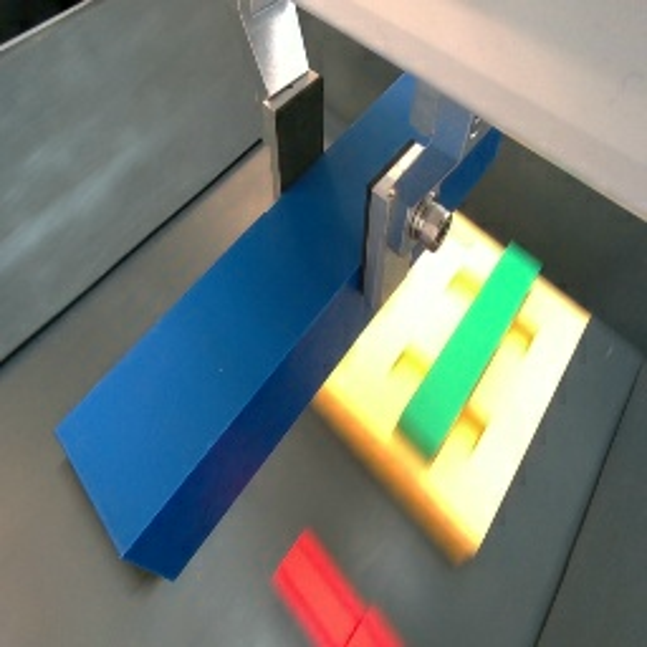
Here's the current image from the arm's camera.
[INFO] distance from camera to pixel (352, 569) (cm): 36.1
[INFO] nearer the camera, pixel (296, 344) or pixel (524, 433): pixel (296, 344)
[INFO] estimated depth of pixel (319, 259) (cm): 14.4
